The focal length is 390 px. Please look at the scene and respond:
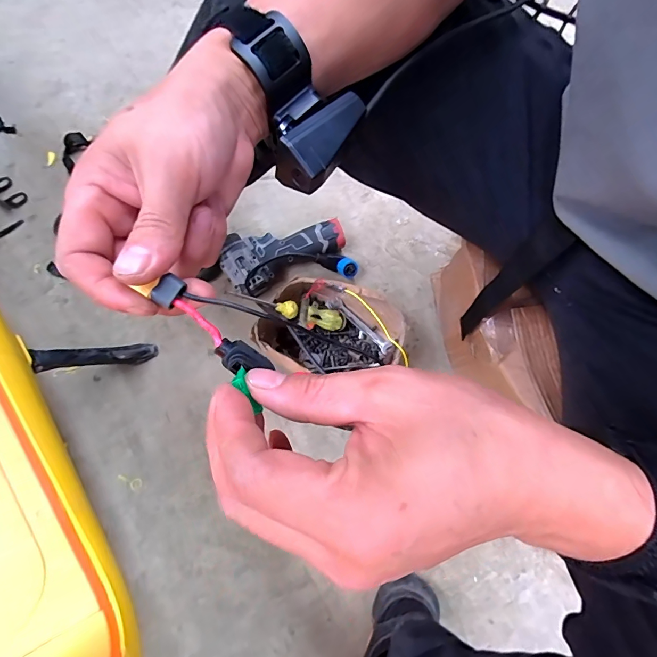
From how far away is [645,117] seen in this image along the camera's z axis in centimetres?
20.4

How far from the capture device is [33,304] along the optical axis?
67.3cm

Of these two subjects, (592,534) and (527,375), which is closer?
(592,534)

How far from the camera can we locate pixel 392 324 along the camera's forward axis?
25.33 inches

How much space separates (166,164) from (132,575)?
0.63 m

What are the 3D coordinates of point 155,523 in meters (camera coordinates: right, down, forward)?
(-0.261, 0.294, 0.594)

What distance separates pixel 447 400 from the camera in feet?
0.46

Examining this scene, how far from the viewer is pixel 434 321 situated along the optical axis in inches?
25.98

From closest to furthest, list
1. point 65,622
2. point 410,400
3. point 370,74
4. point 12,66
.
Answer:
point 410,400
point 370,74
point 65,622
point 12,66

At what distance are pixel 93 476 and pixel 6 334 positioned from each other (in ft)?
0.93

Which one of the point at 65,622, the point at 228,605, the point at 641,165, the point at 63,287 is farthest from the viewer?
the point at 63,287

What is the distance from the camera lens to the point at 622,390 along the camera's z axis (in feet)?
0.97

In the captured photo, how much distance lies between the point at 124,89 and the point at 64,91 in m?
0.12

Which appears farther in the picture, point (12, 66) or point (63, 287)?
point (12, 66)

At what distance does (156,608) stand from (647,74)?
0.76m

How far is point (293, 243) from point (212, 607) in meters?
0.56

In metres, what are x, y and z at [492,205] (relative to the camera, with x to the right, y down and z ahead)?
(0.154, -0.116, 0.370)

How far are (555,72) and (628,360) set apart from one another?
0.796 ft

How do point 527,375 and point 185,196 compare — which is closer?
point 185,196

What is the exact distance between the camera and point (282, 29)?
0.701 ft

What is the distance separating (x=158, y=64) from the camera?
80.7cm

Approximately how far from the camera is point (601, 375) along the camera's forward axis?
309mm

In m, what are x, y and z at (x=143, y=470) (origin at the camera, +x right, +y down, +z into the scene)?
(-0.286, 0.219, 0.608)
